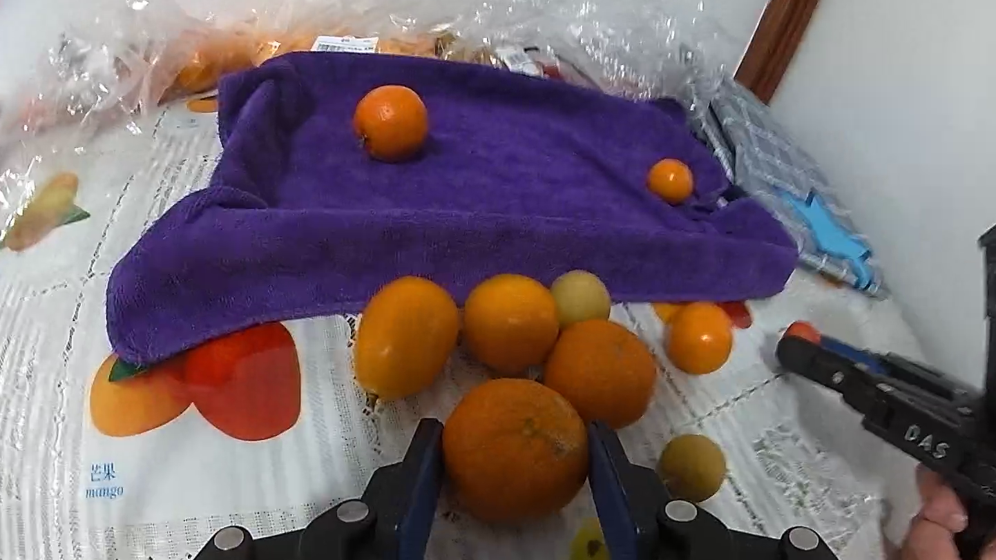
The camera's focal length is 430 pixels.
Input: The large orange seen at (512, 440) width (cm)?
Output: 3.7cm
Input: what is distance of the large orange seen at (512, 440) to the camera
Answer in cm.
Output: 10.0cm
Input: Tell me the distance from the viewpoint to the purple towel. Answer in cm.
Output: 24.4cm
